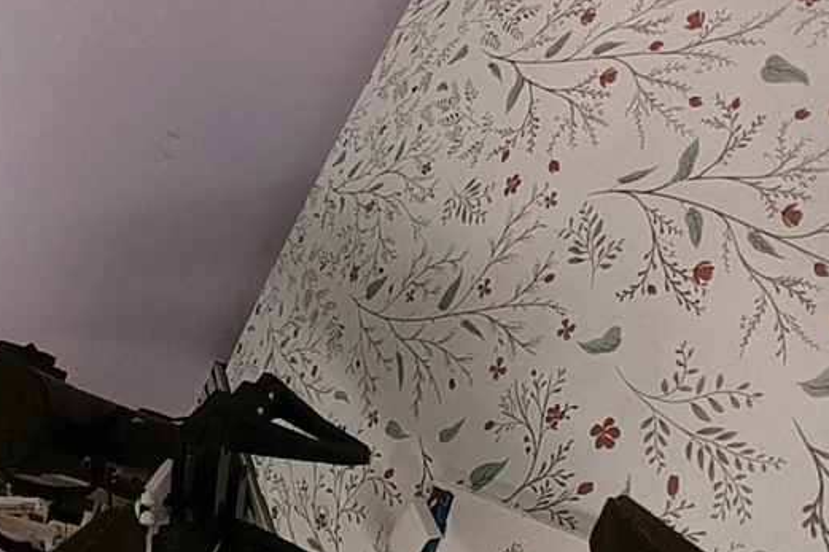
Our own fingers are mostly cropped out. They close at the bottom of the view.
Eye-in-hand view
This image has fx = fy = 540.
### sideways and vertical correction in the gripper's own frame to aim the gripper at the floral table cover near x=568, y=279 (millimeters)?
It's 122 millimeters right and 50 millimeters down in the gripper's frame.

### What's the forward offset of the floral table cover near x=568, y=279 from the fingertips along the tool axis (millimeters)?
Still 210 millimeters.

